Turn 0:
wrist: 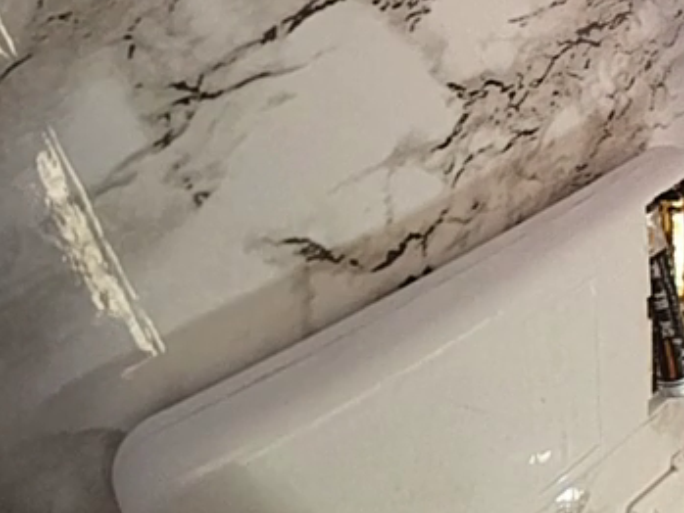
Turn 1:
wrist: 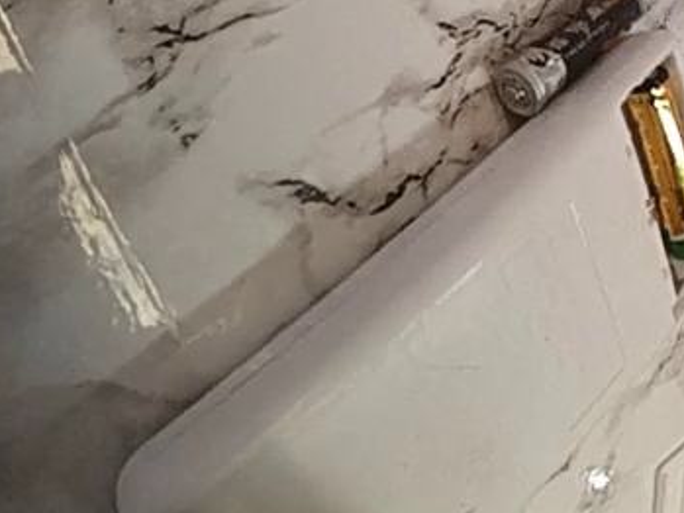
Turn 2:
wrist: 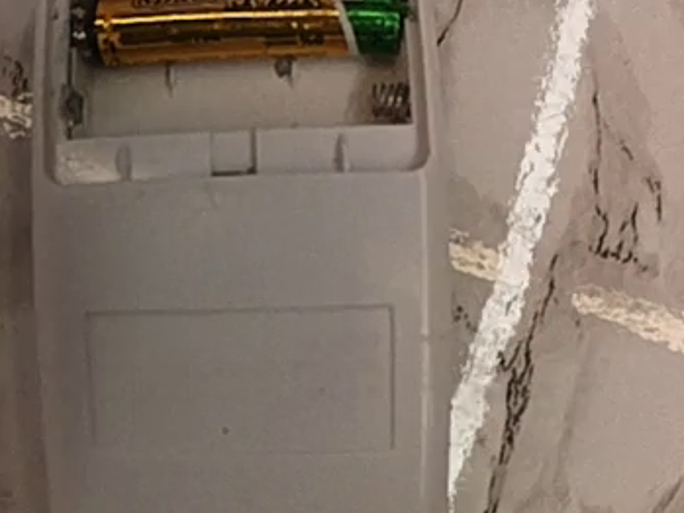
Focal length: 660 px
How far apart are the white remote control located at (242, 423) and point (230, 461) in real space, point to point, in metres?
0.005 m.
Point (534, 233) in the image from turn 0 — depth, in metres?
0.110 m.
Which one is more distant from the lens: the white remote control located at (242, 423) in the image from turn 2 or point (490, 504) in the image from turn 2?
Point (490, 504) in the image from turn 2.
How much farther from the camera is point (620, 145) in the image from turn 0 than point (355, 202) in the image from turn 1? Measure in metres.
0.034 m.
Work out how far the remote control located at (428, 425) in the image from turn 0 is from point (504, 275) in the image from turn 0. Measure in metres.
0.026 m.
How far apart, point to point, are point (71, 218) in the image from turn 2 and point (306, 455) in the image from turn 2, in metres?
0.042 m.
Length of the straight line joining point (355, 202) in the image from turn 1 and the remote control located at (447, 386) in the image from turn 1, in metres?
0.032 m.
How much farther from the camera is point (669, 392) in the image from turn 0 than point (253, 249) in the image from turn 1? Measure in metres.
0.036 m.
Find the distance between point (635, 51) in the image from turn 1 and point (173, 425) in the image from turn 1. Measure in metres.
0.106 m.
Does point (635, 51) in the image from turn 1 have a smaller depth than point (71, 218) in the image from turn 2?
No.
